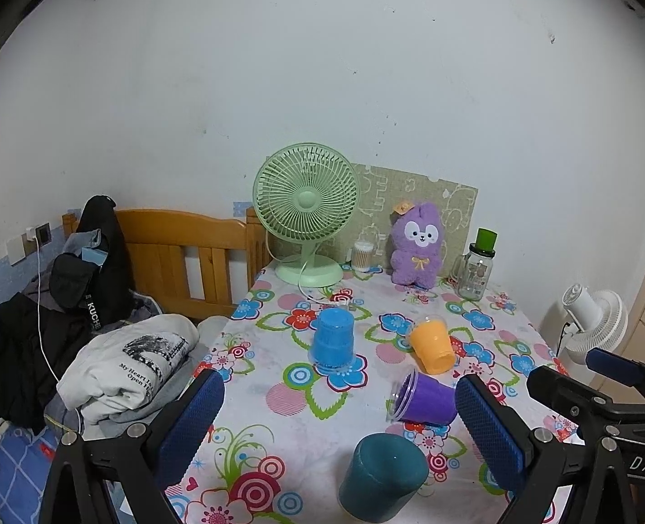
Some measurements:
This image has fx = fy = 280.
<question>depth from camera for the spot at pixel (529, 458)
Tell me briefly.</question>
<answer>The range from the camera to the spot at pixel (529, 458) is 0.047 m.</answer>
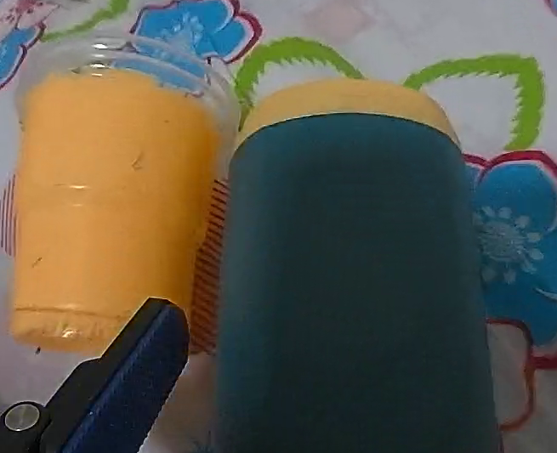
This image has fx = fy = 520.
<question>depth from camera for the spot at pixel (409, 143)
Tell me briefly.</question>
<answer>The range from the camera to the spot at pixel (409, 143) is 0.124 m.</answer>
